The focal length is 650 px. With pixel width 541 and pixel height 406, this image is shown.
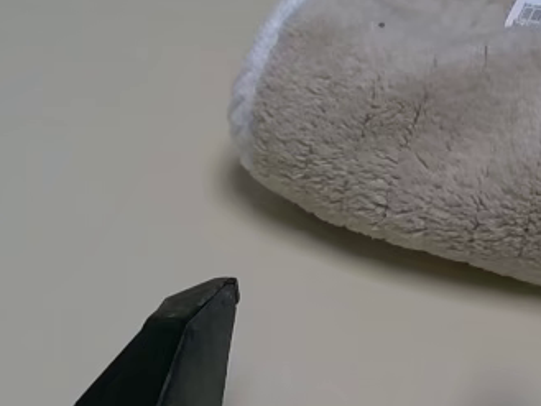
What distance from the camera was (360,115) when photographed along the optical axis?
0.192 metres

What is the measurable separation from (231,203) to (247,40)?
0.118m

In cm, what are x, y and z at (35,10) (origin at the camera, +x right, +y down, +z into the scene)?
(-11.7, -9.6, 35.0)

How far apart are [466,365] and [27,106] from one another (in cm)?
20.6

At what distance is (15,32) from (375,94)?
213 millimetres

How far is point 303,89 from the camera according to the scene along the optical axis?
198mm

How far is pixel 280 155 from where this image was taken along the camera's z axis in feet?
0.674

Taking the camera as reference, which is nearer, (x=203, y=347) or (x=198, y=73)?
(x=203, y=347)

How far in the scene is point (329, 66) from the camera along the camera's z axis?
0.196 metres

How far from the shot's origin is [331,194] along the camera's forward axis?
202mm

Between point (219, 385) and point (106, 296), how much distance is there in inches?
3.75

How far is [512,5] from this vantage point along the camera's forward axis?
0.799ft

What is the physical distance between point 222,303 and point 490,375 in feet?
0.294

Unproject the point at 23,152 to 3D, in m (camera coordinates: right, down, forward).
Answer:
(-0.091, -0.018, 0.258)

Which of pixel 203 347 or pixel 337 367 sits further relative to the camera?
pixel 337 367

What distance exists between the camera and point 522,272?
0.610 ft

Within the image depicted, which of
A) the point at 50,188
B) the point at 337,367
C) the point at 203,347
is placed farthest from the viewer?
the point at 50,188

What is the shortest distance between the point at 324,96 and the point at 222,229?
55mm

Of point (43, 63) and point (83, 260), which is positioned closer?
point (83, 260)

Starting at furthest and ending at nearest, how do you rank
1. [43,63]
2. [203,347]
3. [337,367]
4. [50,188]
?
[43,63], [50,188], [337,367], [203,347]

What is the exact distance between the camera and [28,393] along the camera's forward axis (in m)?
0.176

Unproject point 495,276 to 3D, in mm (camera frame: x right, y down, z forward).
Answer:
(70, 23, 194)

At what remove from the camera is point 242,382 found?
6.71 inches
